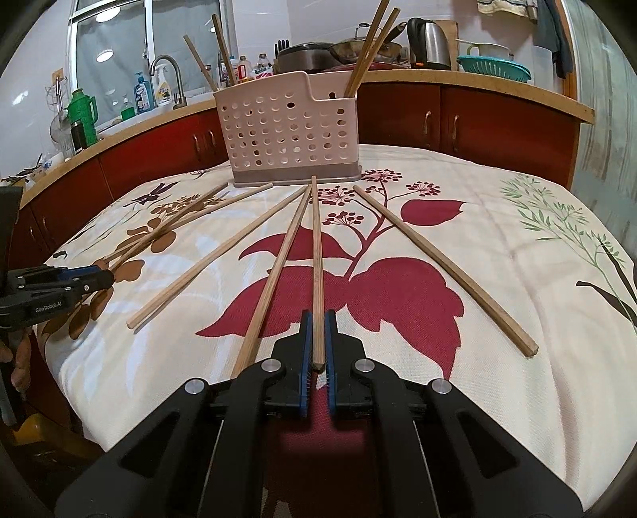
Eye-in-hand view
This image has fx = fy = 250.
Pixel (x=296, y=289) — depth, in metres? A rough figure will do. 0.16
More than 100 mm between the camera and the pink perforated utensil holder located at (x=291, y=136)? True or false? True
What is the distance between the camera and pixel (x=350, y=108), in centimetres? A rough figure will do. 25
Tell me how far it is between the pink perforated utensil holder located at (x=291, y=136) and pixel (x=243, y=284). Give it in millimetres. 200
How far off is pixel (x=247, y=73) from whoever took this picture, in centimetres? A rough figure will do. 106
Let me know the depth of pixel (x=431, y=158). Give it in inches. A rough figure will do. 15
